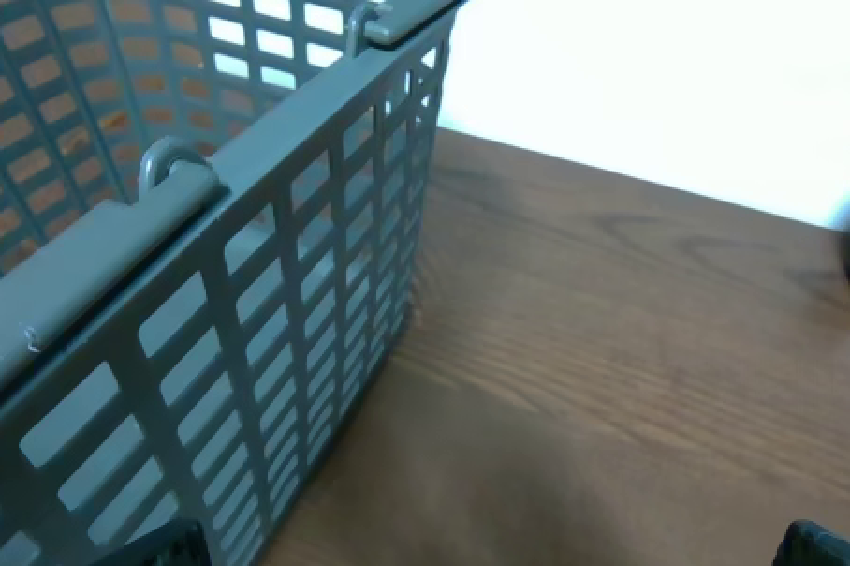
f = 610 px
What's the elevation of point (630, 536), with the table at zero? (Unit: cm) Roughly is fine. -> 0 centimeters.
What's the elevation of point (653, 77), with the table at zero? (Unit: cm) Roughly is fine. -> 10 centimeters.
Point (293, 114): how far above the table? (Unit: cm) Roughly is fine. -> 27 centimeters.
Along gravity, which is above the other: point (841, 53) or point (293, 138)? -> Point (293, 138).
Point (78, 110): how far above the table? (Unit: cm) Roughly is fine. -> 13 centimeters.
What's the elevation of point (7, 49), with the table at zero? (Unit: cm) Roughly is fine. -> 17 centimeters.
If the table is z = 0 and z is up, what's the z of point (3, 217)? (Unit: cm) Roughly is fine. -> 9 centimeters.
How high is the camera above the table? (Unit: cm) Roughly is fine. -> 36 centimeters.
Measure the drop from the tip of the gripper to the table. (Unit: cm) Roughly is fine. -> 27 centimeters.
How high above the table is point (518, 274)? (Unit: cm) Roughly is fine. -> 0 centimeters.
